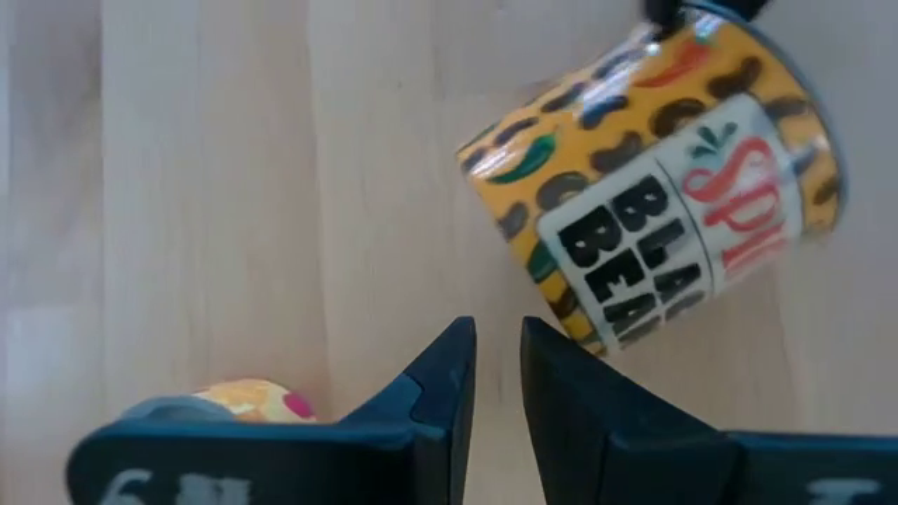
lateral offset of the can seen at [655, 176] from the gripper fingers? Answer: It comes to 26 millimetres right.
